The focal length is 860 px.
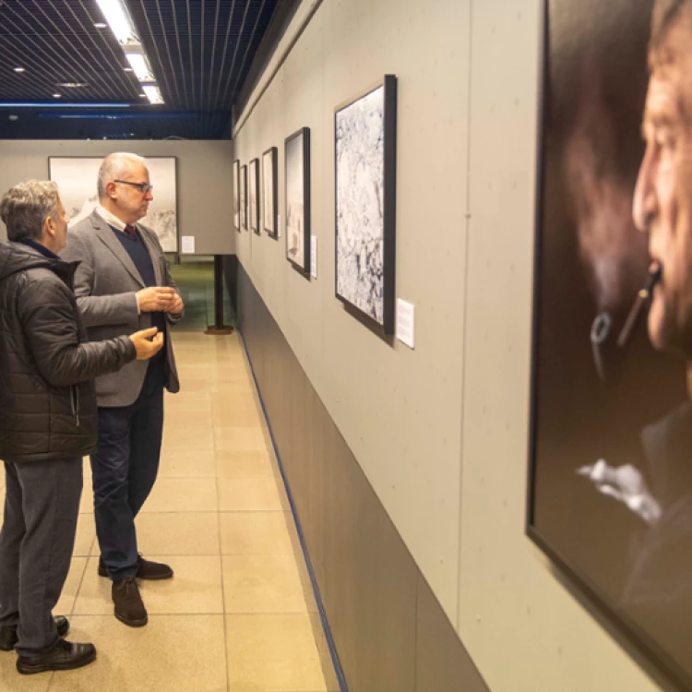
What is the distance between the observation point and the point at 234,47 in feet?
25.4

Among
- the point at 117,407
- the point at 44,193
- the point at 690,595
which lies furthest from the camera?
the point at 117,407

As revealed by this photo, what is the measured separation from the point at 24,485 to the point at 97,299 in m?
0.85

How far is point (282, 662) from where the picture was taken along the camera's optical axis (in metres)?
3.67

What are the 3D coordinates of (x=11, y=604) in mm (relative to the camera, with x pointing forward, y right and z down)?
(3592, -1402, 1085)

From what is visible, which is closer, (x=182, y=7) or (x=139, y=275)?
(x=139, y=275)

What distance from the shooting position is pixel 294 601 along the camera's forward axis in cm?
425

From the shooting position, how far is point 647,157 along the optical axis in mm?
868

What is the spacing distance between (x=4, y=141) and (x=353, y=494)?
10461 mm

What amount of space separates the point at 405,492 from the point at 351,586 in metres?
1.05

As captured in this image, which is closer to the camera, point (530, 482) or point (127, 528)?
point (530, 482)

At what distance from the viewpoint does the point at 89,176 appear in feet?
38.7

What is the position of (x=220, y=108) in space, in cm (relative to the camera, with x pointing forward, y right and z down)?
(1373, -200, -381)

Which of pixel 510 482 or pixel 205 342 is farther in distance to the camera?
pixel 205 342

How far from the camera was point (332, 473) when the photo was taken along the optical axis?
138 inches

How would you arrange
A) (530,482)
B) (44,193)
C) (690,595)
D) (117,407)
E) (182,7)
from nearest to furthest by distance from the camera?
(690,595), (530,482), (44,193), (117,407), (182,7)

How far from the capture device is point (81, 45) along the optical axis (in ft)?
25.4

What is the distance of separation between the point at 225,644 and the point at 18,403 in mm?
1466

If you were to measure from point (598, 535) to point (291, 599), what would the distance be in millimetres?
3469

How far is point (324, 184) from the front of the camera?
11.4 feet

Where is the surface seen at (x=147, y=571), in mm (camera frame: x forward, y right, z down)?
(4469, -1037, 1177)

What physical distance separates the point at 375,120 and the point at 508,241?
1.04 m

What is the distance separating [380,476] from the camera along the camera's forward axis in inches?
97.9
